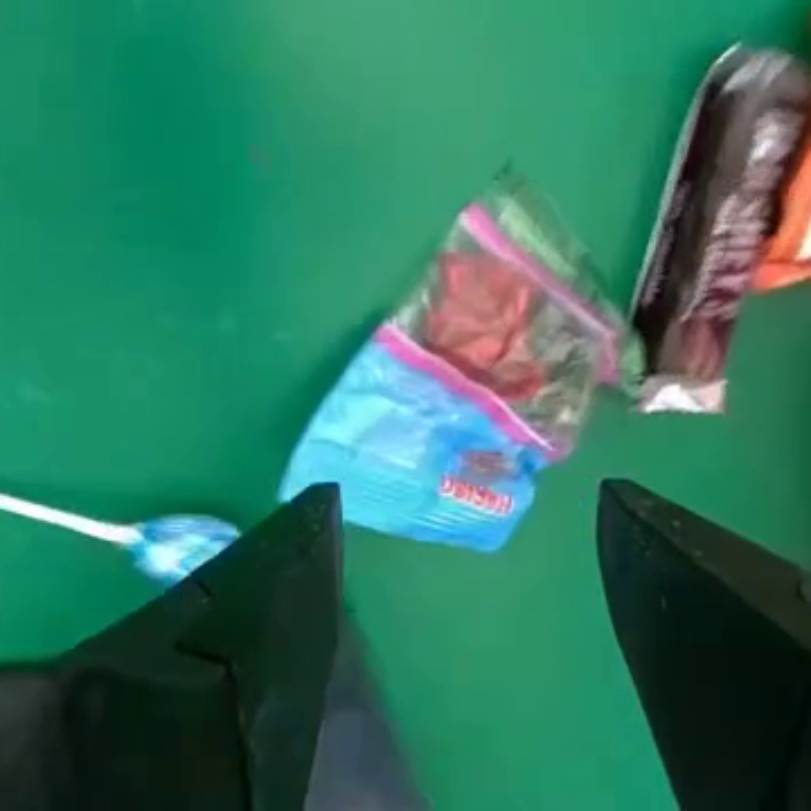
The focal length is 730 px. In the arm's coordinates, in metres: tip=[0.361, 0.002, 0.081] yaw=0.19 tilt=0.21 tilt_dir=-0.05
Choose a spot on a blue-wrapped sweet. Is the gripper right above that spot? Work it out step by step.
Blue-wrapped sweet: pixel (433, 384)
Where the gripper would land: (380, 368)
Gap right in the image ≈ 0.013 m
Gap up in the image ≈ -0.006 m
Image right, in the arm's axes = (cos(yaw), sin(yaw)) = (cos(0.19), sin(0.19)) = (0.982, 0.189)
Image up, in the arm's axes = (-sin(yaw), cos(yaw)) = (-0.189, 0.982)
Move = gap right × image right + gap up × image up = 0.013 × (0.982, 0.189) + (-0.006) × (-0.189, 0.982) = (0.014, -0.003) m
New position = tip + move = (0.361, 0.002) + (0.014, -0.003) = (0.375, -0.001) m
Length of the move = √(0.014² + (-0.003)²) = 0.014 m
Lined up (within 0.02 m)? 0.014 < 0.02, so yes
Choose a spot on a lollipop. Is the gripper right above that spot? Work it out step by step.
Lollipop: pixel (179, 544)
Where the gripper would land: (380, 368)
Gap right in the image ≈ -0.051 m
Gap up in the image ≈ -0.041 m
Image right, in the arm's axes = (cos(yaw), sin(yaw)) = (cos(0.19), sin(0.19)) = (0.982, 0.189)
Image up, in the arm's axes = (-sin(yaw), cos(yaw)) = (-0.189, 0.982)
Move = gap right × image right + gap up × image up = -0.051 × (0.982, 0.189) + (-0.041) × (-0.189, 0.982) = (-0.042, -0.050) m
New position = tip + move = (0.361, 0.002) + (-0.042, -0.050) = (0.319, -0.048) m
Length of the move = √((-0.042)² + (-0.050)²) = 0.065 m
Lined up (within 0.02 m)? 0.065 ≥ 0.02, so no
